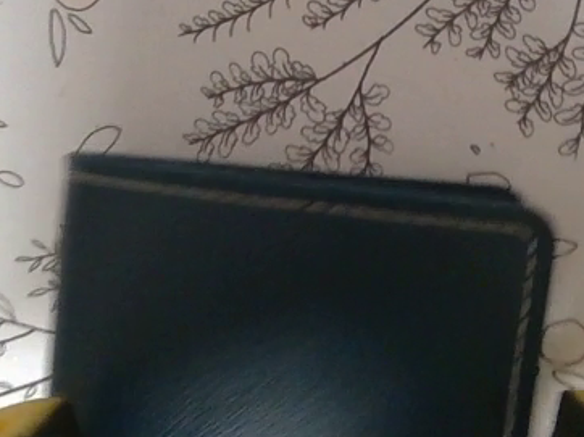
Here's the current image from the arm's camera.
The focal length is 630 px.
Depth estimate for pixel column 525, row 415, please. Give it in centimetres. About 8.9 centimetres.
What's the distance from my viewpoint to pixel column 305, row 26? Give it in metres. About 0.106 metres.
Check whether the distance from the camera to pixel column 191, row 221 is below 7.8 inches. Yes.
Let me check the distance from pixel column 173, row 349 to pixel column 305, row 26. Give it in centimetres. About 5.7 centimetres.
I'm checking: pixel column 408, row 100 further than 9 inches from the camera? No.
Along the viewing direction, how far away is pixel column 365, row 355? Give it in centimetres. About 9.0 centimetres.
